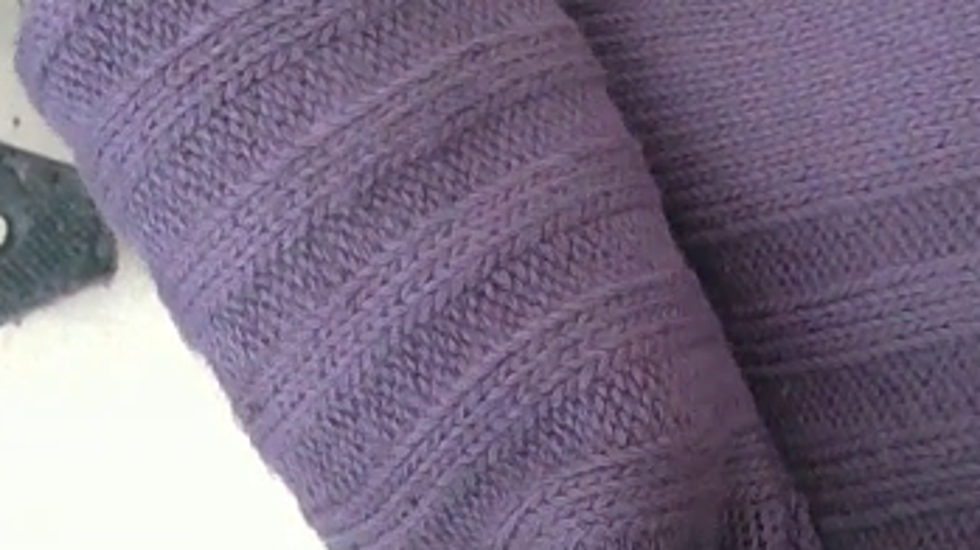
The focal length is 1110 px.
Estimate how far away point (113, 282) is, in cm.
19.2
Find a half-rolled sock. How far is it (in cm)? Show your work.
Location: (374, 237)
Edges: (240, 422), (647, 166)
Apparent size = √((647 − 240)² + (422 − 166)²) = 481 px
True size ≈ 4.1 cm
Distance = focal length × true size / apparent size = 1110 × 4.1 / 481 = 9.5 cm
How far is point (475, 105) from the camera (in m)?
0.091
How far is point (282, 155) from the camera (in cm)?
8.7
